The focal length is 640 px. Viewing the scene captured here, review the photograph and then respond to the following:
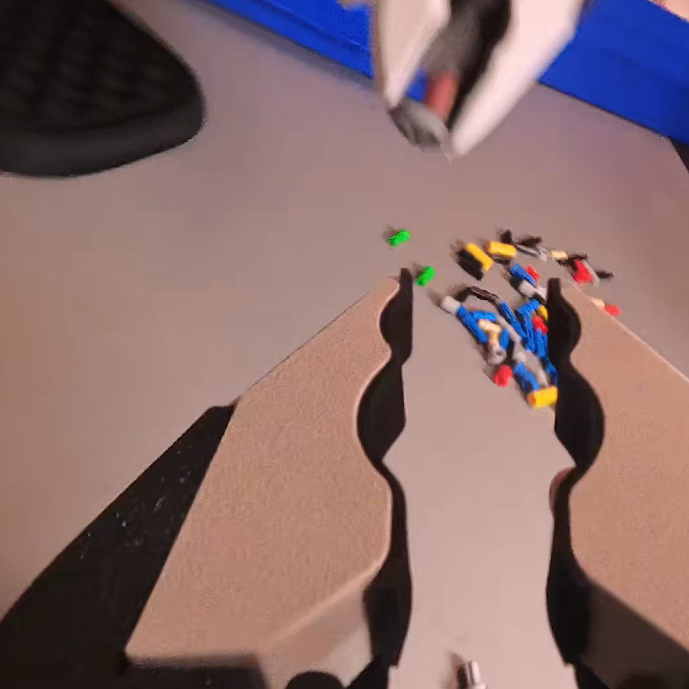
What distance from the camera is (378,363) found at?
0.343 feet

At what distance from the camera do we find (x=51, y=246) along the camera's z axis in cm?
28.2

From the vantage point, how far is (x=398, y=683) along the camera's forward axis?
0.210 meters

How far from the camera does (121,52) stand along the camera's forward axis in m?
0.344

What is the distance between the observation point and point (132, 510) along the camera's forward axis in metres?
0.086

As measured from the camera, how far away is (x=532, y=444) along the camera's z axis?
11.37 inches

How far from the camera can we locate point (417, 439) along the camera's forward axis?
271 mm

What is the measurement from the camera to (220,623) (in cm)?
7.0

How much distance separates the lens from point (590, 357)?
100 mm
